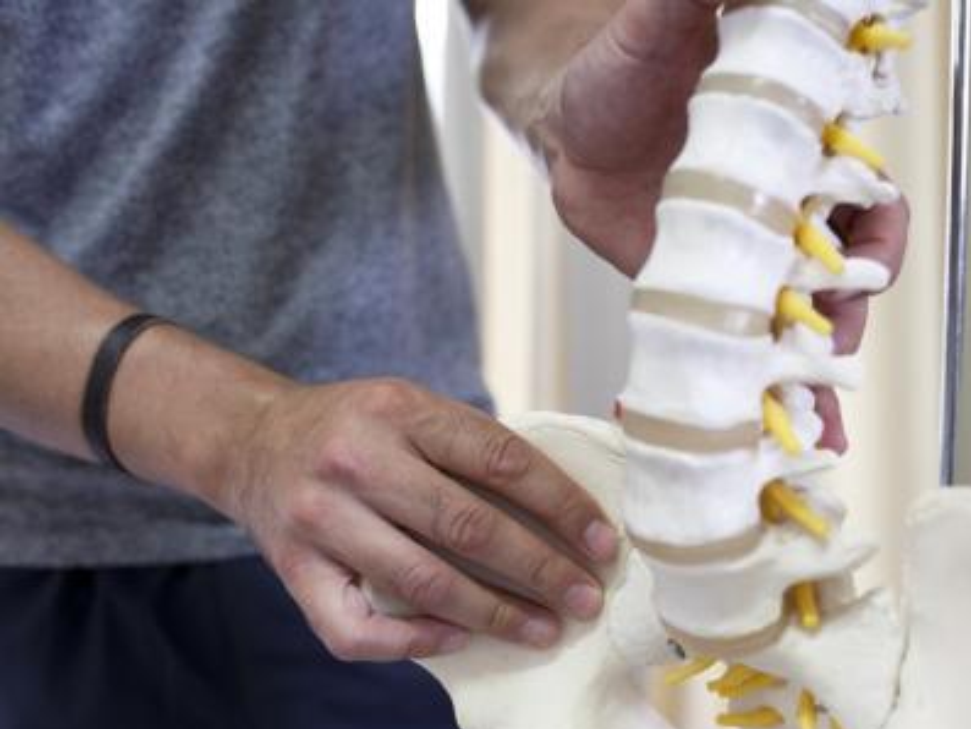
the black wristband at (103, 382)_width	11 mm.
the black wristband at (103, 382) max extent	61 mm.
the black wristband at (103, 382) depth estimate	952 mm.
